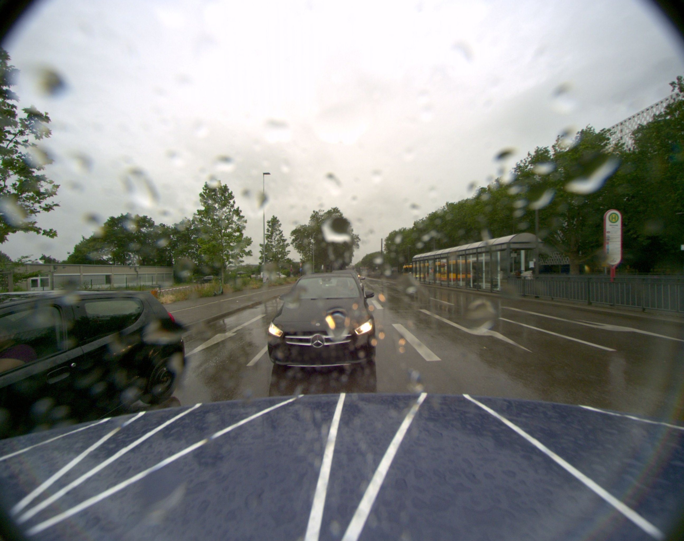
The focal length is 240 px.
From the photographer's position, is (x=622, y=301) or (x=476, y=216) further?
(x=476, y=216)

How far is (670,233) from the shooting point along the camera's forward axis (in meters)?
23.8

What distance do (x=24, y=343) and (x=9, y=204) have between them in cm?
865

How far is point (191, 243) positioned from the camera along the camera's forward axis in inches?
2145

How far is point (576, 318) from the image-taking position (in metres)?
7.37

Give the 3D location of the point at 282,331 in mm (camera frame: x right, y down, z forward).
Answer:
(-933, 888, 3684)

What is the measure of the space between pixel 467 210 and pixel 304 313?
47.0 metres

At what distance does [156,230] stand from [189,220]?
24.6ft

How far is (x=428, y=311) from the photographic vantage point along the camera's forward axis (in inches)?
372

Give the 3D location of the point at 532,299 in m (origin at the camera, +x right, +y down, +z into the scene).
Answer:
(8.52, 1.18, 10.83)

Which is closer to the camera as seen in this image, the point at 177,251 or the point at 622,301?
the point at 622,301

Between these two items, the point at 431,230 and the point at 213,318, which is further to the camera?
the point at 431,230

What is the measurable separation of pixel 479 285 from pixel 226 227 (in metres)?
18.8

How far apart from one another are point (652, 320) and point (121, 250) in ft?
247

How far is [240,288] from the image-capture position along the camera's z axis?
1981 centimetres

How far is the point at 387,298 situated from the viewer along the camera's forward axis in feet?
47.2

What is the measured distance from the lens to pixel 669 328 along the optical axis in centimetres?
568

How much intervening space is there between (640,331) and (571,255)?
38413mm

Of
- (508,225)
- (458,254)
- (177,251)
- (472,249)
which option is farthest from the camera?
(177,251)

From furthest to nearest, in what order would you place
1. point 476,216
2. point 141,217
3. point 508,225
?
point 141,217 > point 508,225 > point 476,216

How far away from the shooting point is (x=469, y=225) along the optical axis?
50812mm

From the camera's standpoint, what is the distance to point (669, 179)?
2068 cm

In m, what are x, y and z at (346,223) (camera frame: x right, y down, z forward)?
(0.74, -12.78, 62.19)
